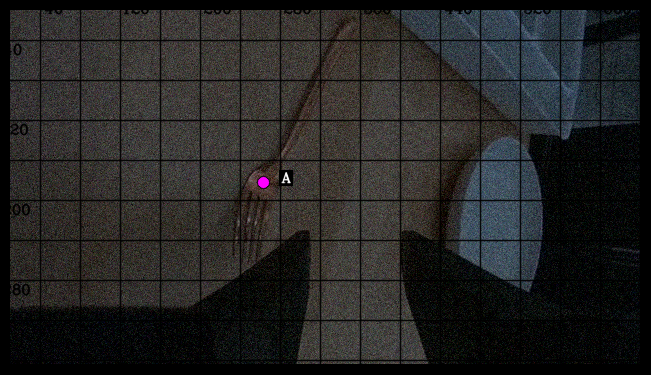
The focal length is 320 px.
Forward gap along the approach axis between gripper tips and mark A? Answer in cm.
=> 7.8 cm
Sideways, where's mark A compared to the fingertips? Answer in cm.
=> 4.7 cm left
